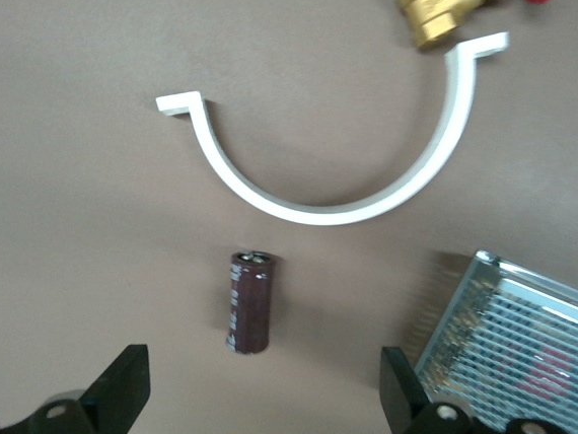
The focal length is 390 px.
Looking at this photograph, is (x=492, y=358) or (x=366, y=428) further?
(x=366, y=428)

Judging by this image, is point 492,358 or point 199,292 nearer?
point 492,358

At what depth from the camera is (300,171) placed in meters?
0.25

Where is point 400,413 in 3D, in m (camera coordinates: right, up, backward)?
(0.035, -0.062, -0.123)

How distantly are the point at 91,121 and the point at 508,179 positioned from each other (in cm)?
27.1

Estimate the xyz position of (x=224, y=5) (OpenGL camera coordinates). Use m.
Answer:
(-0.039, 0.128, -0.237)

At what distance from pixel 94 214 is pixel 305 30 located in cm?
18.3

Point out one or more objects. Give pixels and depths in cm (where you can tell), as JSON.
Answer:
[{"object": "white half-ring bracket", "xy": [326, 216]}, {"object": "electrolytic capacitor", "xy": [249, 300], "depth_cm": 24.6}]

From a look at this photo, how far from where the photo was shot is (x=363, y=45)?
0.24 metres

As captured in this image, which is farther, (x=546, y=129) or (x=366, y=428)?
(x=366, y=428)

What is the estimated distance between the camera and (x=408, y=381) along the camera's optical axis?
0.12 metres

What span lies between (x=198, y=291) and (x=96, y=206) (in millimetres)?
90

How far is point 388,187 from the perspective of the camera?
0.25m

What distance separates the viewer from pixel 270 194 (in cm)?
25.9

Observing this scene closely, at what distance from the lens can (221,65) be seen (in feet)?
0.80

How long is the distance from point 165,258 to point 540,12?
0.28 m

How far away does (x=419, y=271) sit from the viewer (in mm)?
263

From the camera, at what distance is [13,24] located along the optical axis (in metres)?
0.25
